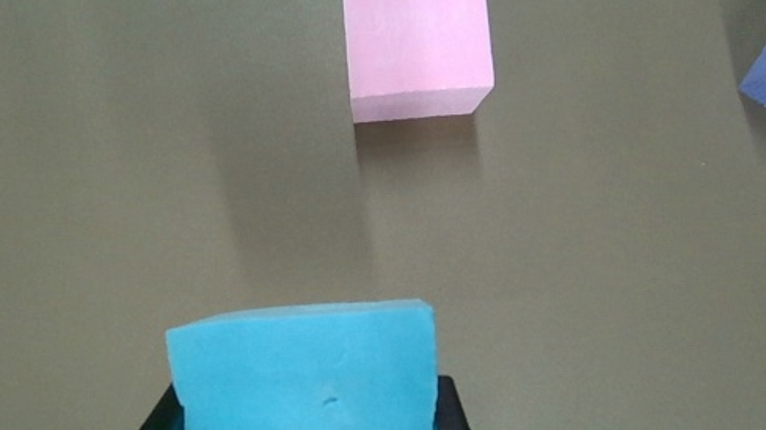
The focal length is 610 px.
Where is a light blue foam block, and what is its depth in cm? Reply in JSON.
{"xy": [310, 400], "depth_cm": 13.5}
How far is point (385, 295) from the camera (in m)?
0.305
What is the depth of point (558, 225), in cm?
30.3
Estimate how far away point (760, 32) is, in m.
0.303
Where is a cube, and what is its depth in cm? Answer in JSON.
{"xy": [415, 2], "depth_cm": 25.1}
